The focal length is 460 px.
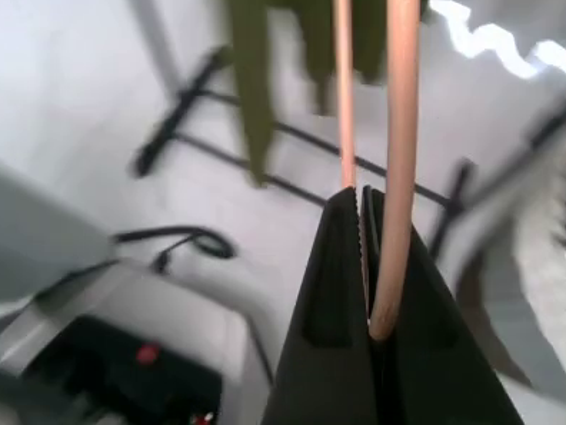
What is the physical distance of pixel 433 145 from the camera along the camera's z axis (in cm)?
121.9

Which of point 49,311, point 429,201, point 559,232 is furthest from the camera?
point 429,201

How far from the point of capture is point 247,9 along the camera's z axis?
47.7 cm

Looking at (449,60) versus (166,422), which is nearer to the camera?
(166,422)

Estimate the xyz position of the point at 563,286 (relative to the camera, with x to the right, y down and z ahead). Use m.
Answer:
(0.414, 0.109, 0.641)

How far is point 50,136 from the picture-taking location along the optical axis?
3.911 feet

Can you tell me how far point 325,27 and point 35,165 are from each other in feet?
2.914

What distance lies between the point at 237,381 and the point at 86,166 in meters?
0.701

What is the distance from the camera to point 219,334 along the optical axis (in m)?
0.778

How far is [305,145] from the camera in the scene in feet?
3.958

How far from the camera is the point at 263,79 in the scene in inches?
22.32

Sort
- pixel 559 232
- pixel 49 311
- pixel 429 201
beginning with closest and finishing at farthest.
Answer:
1. pixel 559 232
2. pixel 49 311
3. pixel 429 201

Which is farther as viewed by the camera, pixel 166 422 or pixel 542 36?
pixel 542 36

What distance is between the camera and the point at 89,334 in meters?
0.789

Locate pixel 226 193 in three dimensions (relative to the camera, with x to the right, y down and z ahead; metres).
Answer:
(-0.137, -0.047, 1.160)

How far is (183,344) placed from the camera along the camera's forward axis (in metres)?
0.772

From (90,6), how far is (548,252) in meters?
1.317

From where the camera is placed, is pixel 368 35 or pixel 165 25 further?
pixel 165 25

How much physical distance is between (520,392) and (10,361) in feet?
3.335

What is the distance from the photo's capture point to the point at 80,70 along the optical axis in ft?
4.137

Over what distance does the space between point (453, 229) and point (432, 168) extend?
0.179 meters

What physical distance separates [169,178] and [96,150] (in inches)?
7.69

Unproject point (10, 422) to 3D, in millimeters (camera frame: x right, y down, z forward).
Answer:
(-195, 151, 342)
